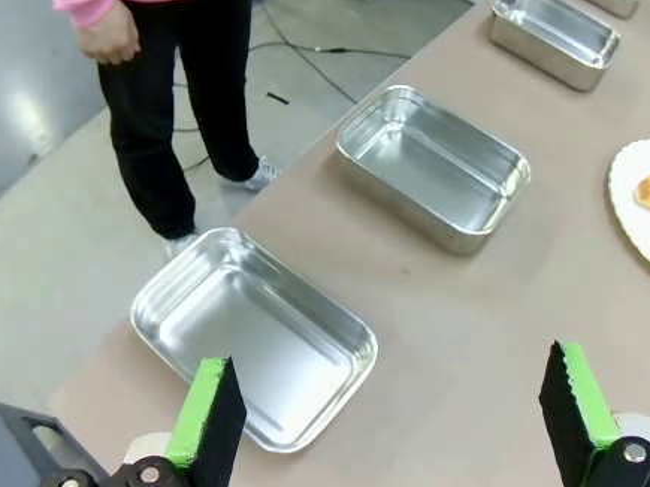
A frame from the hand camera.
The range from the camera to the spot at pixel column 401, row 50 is 80 inches.
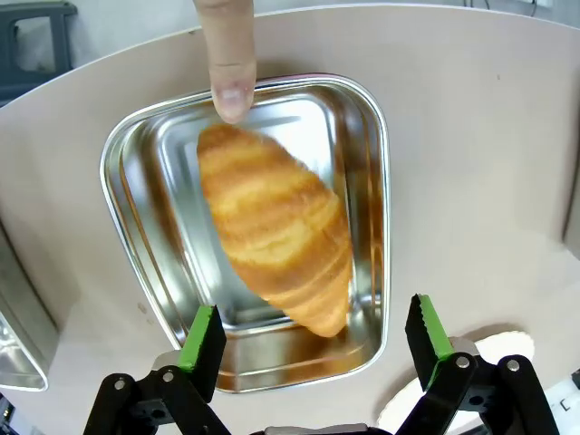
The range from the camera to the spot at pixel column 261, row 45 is 6 inches.
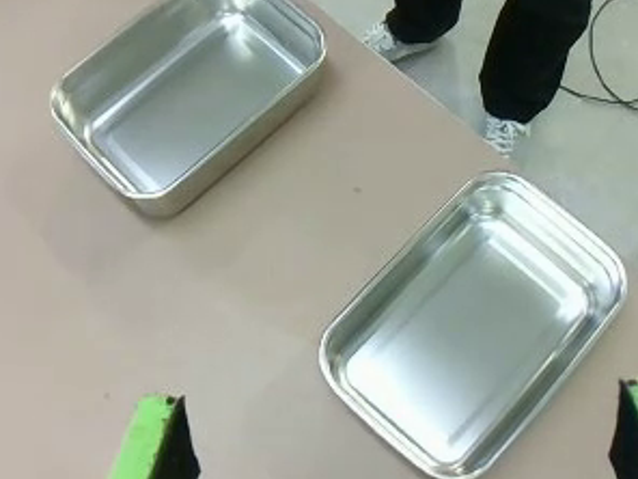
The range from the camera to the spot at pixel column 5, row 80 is 24 inches.
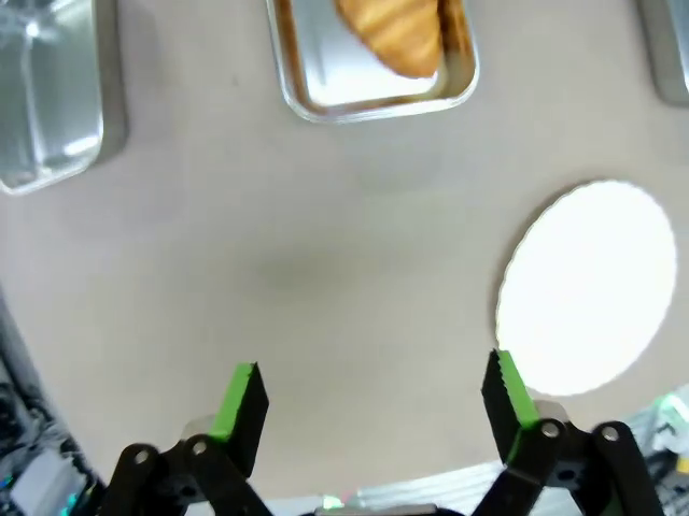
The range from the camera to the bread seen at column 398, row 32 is 9 inches.
